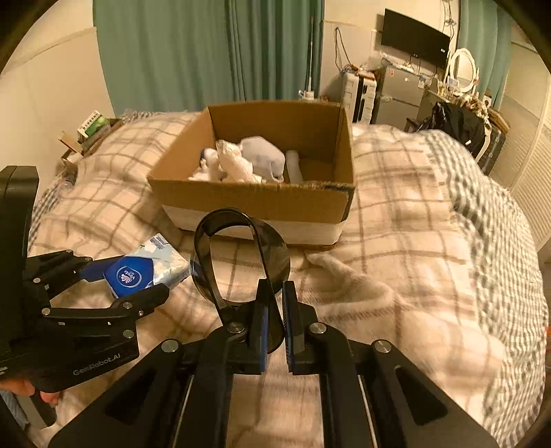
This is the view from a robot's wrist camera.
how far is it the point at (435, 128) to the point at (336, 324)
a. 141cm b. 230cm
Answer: a
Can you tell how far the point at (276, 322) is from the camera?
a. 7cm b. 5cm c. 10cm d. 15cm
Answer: c
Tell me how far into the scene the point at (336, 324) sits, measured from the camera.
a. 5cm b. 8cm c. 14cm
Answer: c
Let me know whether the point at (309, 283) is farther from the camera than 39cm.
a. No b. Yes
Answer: a
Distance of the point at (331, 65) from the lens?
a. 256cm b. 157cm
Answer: b
